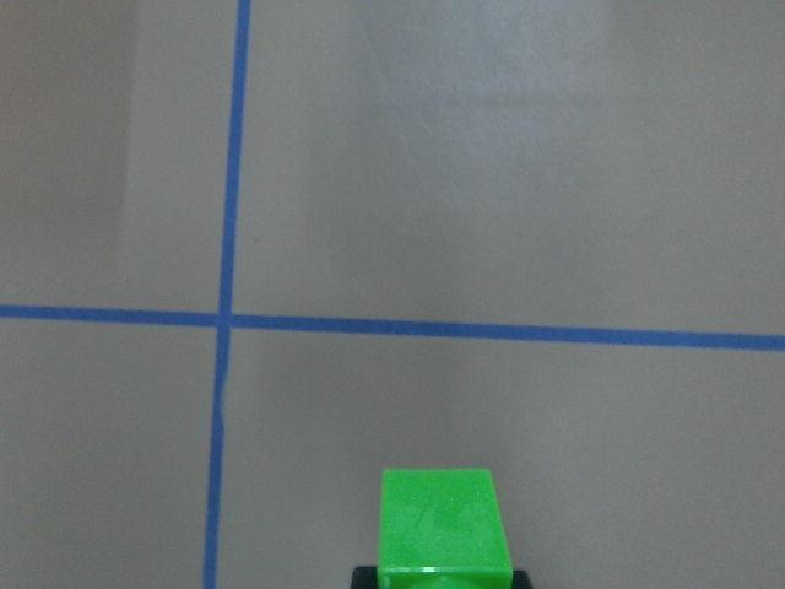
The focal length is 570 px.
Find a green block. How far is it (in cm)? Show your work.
Location: (443, 540)
Endpoints: (380, 529), (503, 529)
Span in pixels = 503 - 380 = 123 px
Real span ~ 3.3 cm
Distance from the camera = focal length * real span / span in pixels = 570 * 3.3 / 123 = 15.3 cm
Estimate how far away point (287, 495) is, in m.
0.39
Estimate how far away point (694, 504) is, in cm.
35.6
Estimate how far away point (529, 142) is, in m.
0.38
